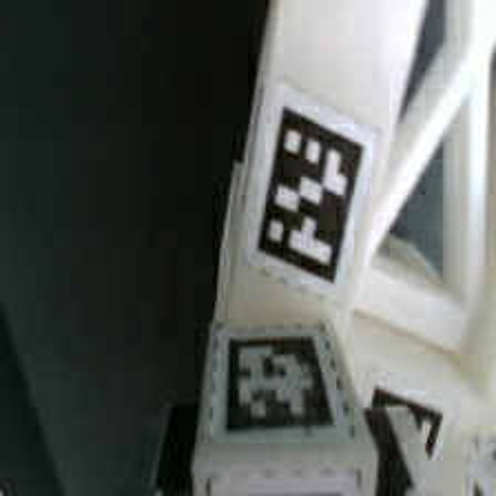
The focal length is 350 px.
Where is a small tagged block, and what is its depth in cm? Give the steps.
Position in the image: (282, 412)
Endpoints: (202, 410), (359, 410)
Apparent size = 359 - 202 = 157 px
Physical size ~ 2.8 cm
Depth = focal length * physical size / apparent size = 350 * 2.8 / 157 = 6.2 cm
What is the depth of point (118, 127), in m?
0.176
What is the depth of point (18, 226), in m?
0.183
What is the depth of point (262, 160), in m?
0.079
